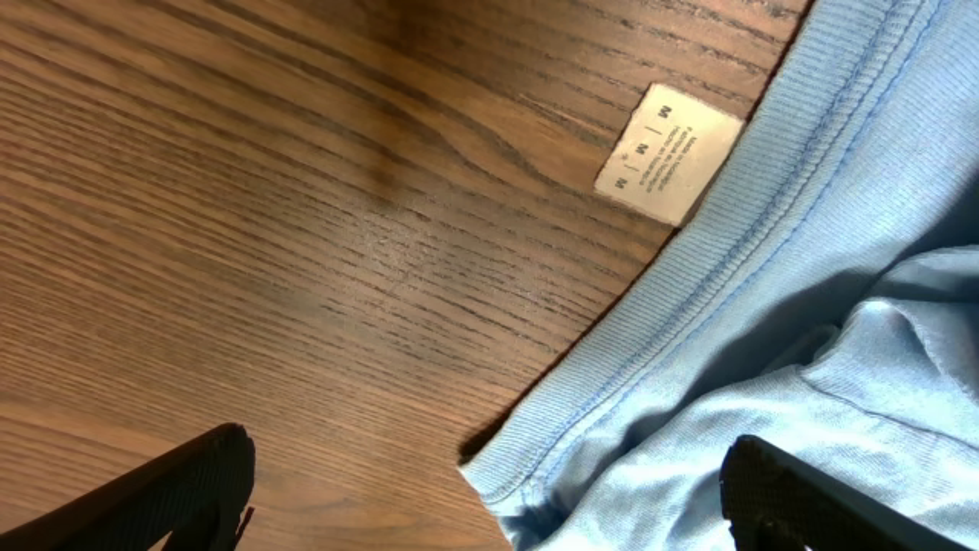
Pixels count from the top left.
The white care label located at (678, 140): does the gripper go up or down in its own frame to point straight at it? Up.
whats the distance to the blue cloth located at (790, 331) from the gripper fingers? 91 millimetres.
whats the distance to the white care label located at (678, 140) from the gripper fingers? 77 millimetres.
